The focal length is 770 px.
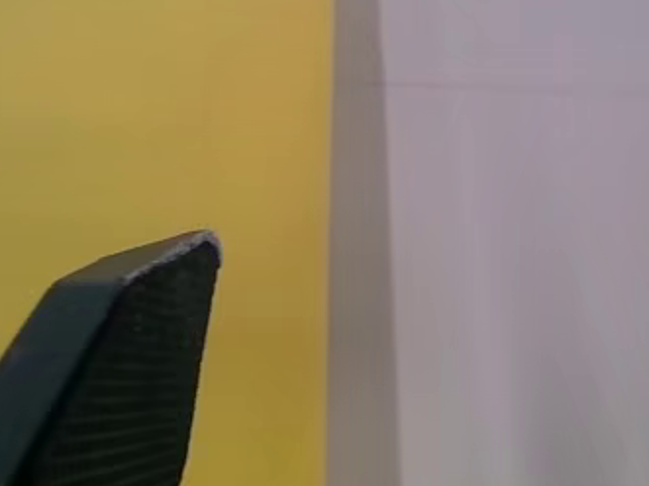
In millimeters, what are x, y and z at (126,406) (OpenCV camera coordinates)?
(-18, 15, 75)

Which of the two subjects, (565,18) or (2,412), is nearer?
(2,412)

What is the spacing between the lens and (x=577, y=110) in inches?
11.32

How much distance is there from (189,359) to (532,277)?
162 mm

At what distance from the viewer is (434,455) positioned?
7.78 inches

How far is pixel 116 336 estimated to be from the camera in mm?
73

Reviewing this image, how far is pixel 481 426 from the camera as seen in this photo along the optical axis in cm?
20.3

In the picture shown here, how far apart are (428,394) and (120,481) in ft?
0.47

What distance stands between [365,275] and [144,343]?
15.6 centimetres

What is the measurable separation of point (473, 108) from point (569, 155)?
0.131ft

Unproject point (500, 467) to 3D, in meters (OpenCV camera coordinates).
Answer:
(0.045, 0.057, 0.196)

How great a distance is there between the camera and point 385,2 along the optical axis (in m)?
0.32

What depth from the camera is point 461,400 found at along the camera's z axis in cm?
20.7

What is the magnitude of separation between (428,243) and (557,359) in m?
0.05

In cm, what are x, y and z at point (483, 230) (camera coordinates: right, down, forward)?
(5.2, -0.4, 24.6)

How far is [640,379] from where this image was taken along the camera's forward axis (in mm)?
212

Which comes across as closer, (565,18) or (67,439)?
(67,439)

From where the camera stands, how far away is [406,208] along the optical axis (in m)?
0.25

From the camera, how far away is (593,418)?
8.05 inches
